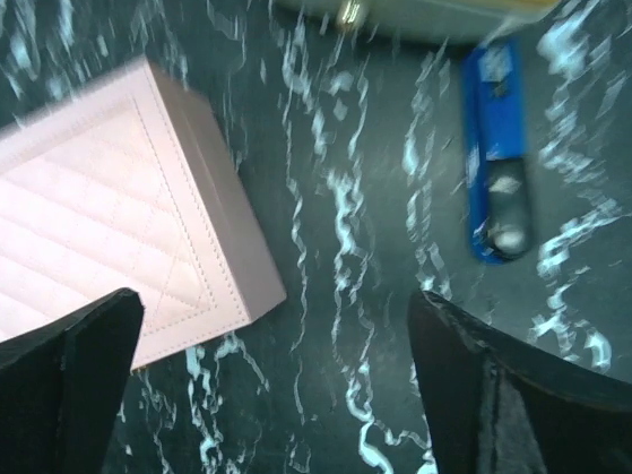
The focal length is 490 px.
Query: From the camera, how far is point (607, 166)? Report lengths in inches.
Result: 14.0 inches
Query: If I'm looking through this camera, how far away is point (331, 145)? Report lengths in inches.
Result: 15.1 inches
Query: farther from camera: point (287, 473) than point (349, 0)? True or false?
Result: true
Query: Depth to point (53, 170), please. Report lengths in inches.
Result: 12.0 inches
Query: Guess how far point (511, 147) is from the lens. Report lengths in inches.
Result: 12.6 inches
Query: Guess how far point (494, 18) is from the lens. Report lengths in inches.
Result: 11.1 inches
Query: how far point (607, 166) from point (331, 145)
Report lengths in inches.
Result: 7.8 inches
